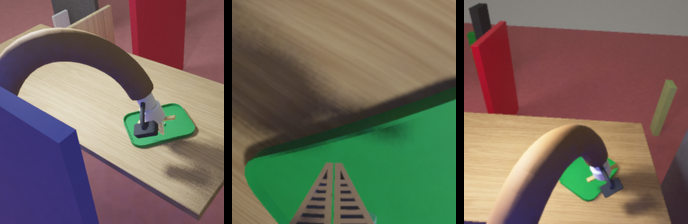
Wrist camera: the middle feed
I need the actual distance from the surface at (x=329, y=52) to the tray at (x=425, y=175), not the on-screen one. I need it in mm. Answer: The estimated distance from the tray at (x=425, y=175) to the surface at (x=329, y=52) is 90 millimeters.
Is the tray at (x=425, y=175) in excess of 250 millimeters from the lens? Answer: No.
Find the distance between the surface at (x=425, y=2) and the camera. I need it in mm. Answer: From the lens, the surface at (x=425, y=2) is about 93 millimeters away.
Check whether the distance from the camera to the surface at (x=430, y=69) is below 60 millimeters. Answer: No.
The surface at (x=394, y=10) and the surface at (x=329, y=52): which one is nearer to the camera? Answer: Between the surface at (x=394, y=10) and the surface at (x=329, y=52), the one that comes first in depth is the surface at (x=394, y=10).
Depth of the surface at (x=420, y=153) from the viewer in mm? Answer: Seen from the camera, the surface at (x=420, y=153) lies at a depth of 127 millimeters.
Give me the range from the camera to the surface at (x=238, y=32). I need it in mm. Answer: Looking through the camera, the surface at (x=238, y=32) is about 133 millimeters away.
